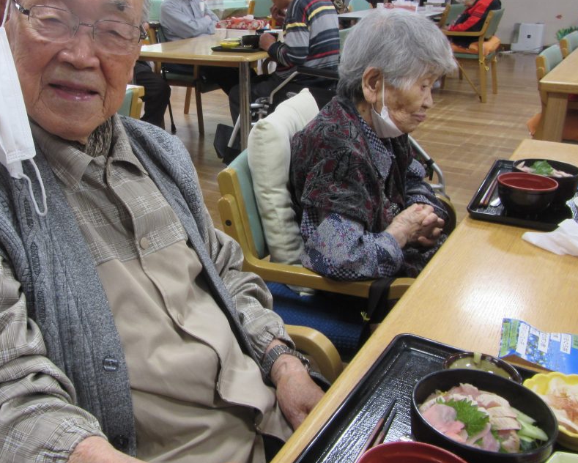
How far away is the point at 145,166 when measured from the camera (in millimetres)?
1113

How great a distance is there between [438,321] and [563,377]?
0.74ft

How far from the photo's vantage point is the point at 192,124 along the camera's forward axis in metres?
5.37

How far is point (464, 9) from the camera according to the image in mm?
6703

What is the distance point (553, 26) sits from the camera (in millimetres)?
9744

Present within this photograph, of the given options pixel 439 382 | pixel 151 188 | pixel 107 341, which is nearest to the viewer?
pixel 439 382

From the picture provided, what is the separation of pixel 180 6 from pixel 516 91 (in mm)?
3913

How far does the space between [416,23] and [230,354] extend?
1.00 m

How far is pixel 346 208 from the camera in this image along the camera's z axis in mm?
1451

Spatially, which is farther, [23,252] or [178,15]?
[178,15]

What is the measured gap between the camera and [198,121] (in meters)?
4.96

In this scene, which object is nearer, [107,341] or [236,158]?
[107,341]

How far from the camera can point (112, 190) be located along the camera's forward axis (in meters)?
0.99

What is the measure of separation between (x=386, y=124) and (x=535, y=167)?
1.37 feet

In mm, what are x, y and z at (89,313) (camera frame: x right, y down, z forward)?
(-294, 122, 859)

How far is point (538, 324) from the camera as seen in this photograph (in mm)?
1012

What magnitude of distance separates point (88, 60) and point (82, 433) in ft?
1.87

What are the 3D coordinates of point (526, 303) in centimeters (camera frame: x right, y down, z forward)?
(43, 13, 108)

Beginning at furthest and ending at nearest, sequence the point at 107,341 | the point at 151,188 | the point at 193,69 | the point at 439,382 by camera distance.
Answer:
1. the point at 193,69
2. the point at 151,188
3. the point at 107,341
4. the point at 439,382

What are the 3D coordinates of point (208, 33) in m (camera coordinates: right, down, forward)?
(-0.74, -1.83, 5.39)

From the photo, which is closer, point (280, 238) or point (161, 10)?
point (280, 238)

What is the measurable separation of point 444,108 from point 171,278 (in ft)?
18.0

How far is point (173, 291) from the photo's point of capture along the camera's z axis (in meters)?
1.02
